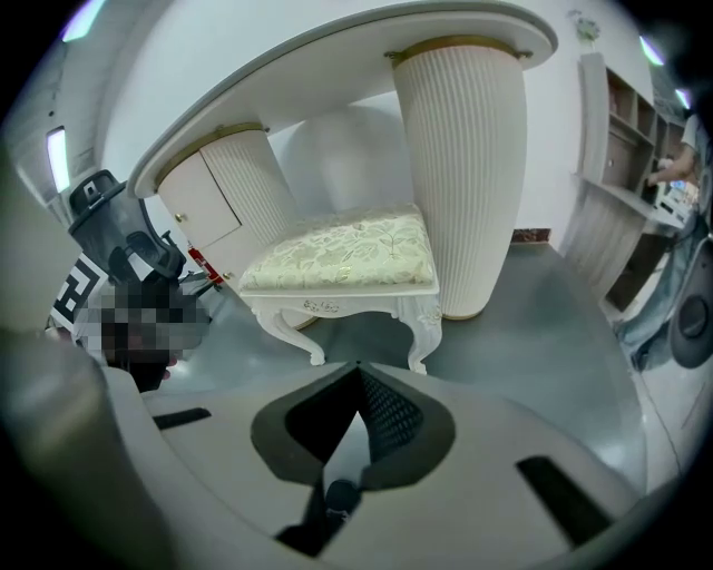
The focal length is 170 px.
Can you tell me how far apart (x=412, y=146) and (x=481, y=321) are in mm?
566

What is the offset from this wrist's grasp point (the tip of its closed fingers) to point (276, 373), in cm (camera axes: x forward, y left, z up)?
(42.4, 28.6, -28.8)

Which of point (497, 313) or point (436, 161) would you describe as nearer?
point (436, 161)

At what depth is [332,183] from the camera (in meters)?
0.782

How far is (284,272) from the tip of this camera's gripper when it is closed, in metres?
0.184

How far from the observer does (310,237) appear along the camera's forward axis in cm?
30.0

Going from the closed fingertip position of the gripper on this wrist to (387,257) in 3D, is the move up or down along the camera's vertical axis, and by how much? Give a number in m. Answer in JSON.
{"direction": "up", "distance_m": 0.081}

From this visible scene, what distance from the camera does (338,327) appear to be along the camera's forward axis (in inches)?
24.40

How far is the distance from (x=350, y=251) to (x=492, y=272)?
444 millimetres

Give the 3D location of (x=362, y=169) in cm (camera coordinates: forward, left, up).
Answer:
(72.0, -2.4, 52.7)

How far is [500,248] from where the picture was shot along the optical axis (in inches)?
14.34

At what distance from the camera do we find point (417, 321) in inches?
9.82

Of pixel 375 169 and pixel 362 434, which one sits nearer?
pixel 362 434

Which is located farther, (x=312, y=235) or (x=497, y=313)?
(x=497, y=313)

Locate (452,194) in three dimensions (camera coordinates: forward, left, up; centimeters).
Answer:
(31.8, -20.9, 18.9)

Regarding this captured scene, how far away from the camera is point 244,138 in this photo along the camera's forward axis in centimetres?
32.3

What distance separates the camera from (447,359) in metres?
0.436

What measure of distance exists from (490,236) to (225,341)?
1150 millimetres

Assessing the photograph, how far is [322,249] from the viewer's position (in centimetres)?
25.7

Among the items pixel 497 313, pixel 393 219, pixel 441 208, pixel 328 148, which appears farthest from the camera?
pixel 328 148

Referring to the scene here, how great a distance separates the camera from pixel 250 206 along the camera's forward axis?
0.403m

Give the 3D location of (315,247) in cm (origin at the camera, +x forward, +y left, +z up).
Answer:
(26.7, 6.8, 5.3)

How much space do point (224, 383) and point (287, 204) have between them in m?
0.760

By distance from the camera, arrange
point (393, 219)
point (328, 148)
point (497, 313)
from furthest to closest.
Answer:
point (328, 148), point (497, 313), point (393, 219)

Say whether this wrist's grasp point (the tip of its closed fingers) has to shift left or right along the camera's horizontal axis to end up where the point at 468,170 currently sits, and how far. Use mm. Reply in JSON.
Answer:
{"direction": "right", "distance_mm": 229}

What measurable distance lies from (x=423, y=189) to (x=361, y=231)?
241 mm

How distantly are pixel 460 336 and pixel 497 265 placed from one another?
24.5cm
